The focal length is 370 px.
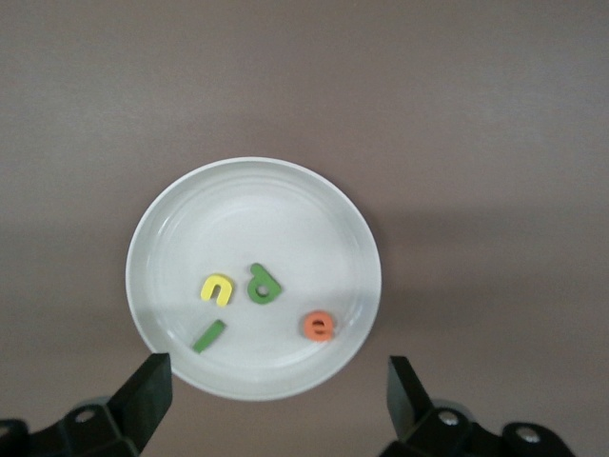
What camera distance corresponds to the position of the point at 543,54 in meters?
0.29

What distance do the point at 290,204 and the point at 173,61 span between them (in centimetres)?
14.2

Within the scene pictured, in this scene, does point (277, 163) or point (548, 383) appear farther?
point (548, 383)

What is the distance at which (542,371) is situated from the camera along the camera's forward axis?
0.34 meters

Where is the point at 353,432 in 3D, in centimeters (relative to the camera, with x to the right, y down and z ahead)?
(4.4, 19.1, 34.4)

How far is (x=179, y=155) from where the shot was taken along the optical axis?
29.4 cm

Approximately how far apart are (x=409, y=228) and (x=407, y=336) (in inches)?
3.88

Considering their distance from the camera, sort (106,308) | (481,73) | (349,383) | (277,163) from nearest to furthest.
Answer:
(277,163)
(481,73)
(106,308)
(349,383)

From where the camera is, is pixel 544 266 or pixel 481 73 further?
pixel 544 266

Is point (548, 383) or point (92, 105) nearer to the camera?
point (92, 105)

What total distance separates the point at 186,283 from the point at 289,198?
0.11 metres

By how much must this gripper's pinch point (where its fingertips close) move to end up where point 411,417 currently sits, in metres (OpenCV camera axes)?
(0.044, -0.001, -0.049)

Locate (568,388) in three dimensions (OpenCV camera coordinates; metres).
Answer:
(0.246, 0.150, 0.344)

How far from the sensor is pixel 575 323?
1.092ft

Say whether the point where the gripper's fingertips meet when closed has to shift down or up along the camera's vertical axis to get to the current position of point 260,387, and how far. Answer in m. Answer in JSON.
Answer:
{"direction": "down", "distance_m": 0.075}

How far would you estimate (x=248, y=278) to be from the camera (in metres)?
0.31

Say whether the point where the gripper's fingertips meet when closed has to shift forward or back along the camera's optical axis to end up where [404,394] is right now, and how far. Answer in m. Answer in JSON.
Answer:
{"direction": "back", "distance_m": 0.044}

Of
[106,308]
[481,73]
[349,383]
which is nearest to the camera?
[481,73]

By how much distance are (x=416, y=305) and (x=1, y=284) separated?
0.35 meters

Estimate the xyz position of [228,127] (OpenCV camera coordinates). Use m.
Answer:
(-0.062, -0.082, 0.292)

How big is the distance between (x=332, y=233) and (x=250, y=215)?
0.07 meters

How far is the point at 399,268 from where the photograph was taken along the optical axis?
31.8 centimetres

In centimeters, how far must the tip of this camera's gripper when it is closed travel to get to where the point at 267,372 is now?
17.0

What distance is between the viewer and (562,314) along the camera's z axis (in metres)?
0.33

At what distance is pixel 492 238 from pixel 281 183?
0.615ft

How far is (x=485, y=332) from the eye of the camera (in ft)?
1.09

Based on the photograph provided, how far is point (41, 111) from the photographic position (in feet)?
0.93
